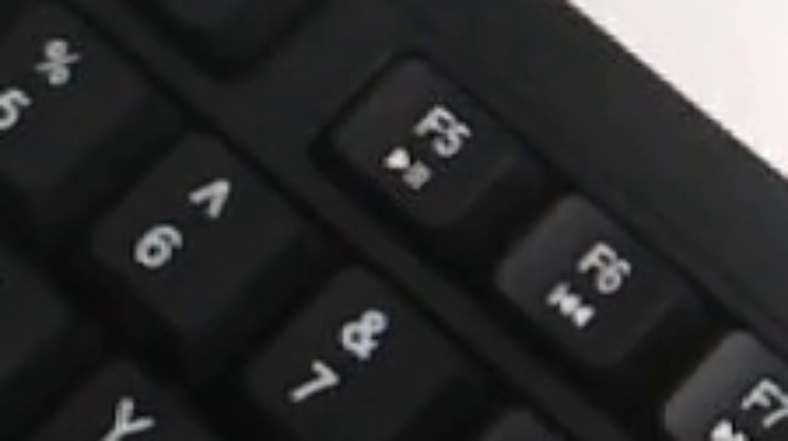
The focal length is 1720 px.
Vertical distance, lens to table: 15.9 centimetres
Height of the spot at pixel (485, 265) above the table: 2.0 centimetres
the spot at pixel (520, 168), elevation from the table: 2.1 centimetres
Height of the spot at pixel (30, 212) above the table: 2.0 centimetres
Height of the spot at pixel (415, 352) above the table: 2.1 centimetres
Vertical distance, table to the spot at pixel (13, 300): 2.0 centimetres
